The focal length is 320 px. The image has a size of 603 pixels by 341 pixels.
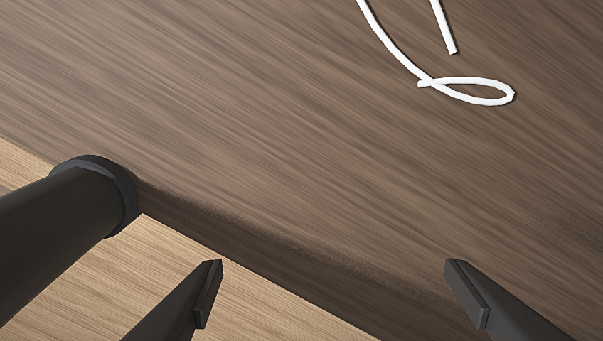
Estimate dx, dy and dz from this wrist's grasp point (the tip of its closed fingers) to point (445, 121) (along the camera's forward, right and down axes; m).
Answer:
(0.183, 0.121, -0.079)

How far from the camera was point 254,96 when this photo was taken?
29.9cm

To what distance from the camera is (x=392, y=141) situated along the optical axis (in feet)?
1.00

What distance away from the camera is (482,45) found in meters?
0.27

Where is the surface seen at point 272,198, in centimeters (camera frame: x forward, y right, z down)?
(33.2, -3.0, 2.9)

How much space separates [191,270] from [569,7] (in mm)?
1264

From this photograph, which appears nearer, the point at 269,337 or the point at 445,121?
the point at 445,121

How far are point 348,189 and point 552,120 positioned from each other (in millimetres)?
192

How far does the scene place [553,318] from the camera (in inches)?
14.06

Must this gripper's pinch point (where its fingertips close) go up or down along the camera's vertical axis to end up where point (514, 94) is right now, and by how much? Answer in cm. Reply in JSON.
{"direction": "up", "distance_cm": 10.1}

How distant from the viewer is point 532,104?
284 millimetres

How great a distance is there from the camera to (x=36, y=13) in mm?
288

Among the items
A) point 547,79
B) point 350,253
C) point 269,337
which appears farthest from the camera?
point 269,337

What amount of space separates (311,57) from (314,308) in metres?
1.15

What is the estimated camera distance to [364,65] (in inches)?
11.14

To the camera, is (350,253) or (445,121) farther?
(350,253)

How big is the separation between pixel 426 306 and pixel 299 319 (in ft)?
3.32

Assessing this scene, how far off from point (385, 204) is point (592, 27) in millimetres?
224

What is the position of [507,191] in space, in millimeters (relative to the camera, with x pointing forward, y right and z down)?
(312, 200, 20)

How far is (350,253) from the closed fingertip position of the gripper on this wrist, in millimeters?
247

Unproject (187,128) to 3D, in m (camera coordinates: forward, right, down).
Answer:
(0.314, -0.112, -0.041)

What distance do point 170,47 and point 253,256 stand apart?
0.23 metres

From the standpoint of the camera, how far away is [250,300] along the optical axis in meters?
1.25

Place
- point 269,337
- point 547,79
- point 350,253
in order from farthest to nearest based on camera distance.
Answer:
point 269,337, point 350,253, point 547,79

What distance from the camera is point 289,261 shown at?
0.36 m

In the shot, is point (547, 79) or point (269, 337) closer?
point (547, 79)

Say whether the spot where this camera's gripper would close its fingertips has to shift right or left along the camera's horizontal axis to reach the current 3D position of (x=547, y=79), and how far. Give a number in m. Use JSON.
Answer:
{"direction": "right", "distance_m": 0.201}
